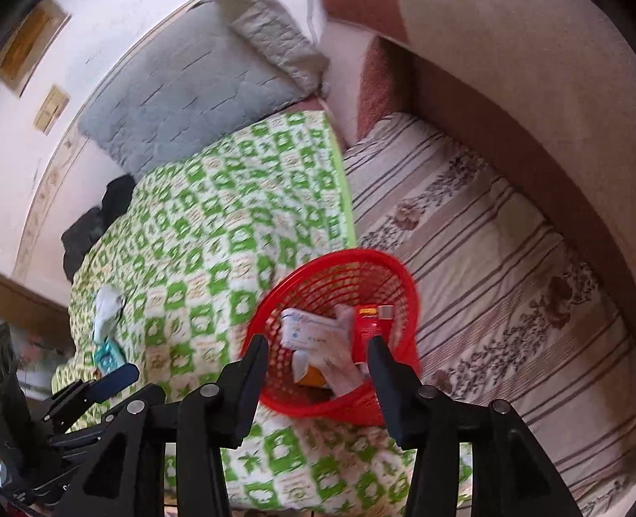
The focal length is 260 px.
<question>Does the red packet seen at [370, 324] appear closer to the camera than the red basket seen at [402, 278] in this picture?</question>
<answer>no</answer>
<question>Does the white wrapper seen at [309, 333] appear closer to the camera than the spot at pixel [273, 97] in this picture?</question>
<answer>yes</answer>
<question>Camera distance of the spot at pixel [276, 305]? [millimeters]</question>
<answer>Around 332 mm.</answer>
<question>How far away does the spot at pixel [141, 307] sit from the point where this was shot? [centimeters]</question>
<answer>The spot at pixel [141, 307] sits about 31.8 cm away.</answer>
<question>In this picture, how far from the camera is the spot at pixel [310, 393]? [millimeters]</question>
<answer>Estimated at 273 mm.</answer>
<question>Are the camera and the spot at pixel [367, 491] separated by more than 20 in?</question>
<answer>no</answer>
